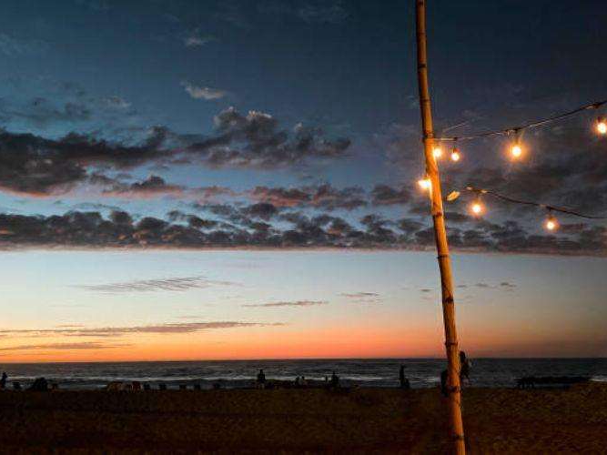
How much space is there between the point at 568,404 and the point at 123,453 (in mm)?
15973

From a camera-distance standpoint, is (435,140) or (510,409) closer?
(435,140)

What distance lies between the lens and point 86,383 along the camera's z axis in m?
69.3

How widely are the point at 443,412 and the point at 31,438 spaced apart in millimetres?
13353

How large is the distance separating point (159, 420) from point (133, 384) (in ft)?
53.8

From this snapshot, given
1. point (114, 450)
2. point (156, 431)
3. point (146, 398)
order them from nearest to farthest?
point (114, 450) < point (156, 431) < point (146, 398)

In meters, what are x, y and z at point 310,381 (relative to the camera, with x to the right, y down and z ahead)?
(0.52, 11.01, 44.03)

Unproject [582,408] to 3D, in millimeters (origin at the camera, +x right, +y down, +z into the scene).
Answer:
(9979, 6450, 22039)

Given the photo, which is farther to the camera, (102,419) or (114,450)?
(102,419)

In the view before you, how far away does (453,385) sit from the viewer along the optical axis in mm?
6806

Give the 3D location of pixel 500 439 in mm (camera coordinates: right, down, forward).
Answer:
(5258, 5682, 16505)

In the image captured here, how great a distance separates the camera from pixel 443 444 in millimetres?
16191

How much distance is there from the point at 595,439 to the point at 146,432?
42.6 feet

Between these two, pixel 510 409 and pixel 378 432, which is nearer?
pixel 378 432

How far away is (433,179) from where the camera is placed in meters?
7.09

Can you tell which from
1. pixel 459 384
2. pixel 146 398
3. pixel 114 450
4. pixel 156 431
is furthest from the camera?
pixel 146 398

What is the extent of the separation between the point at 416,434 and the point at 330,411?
5278 mm

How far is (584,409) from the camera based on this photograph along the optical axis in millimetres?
21883

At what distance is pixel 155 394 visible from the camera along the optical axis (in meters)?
29.0

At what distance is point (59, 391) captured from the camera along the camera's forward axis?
3165cm

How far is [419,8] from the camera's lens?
699 cm

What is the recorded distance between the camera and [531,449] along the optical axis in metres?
15.3

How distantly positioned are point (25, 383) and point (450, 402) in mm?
70897
